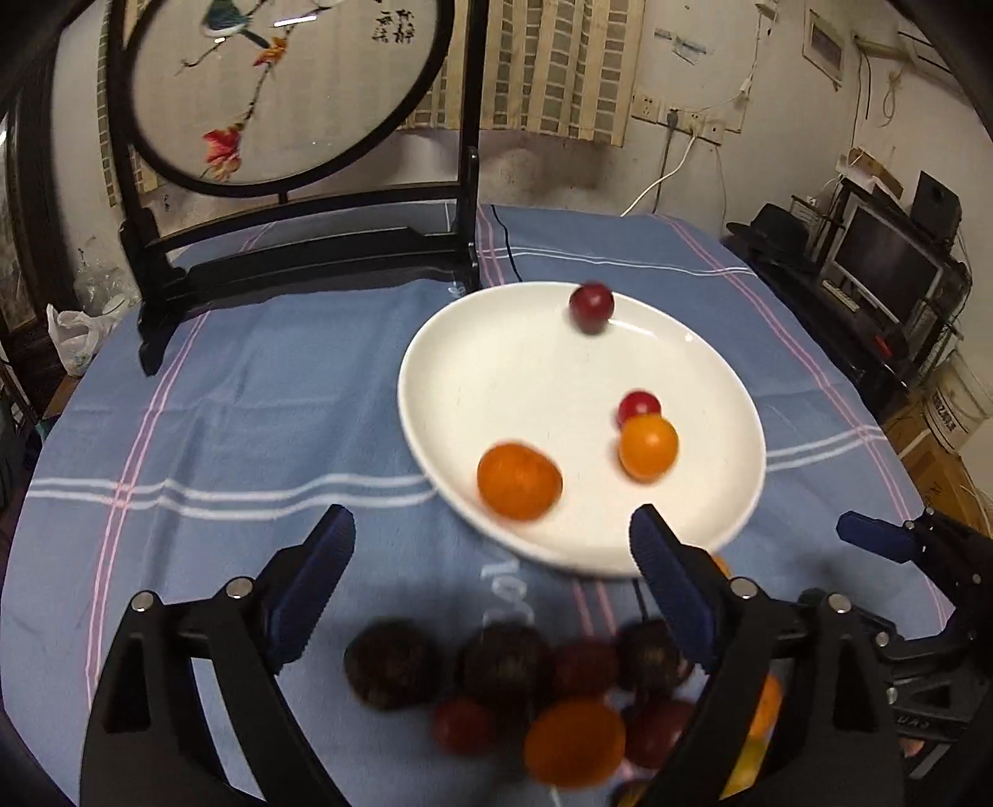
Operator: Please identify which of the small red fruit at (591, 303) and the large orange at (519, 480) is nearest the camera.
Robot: the large orange
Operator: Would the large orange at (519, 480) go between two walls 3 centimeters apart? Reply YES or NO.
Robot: NO
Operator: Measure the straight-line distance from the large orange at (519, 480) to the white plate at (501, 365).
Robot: about 12.7 centimeters
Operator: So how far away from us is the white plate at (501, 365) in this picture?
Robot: about 28.6 centimeters
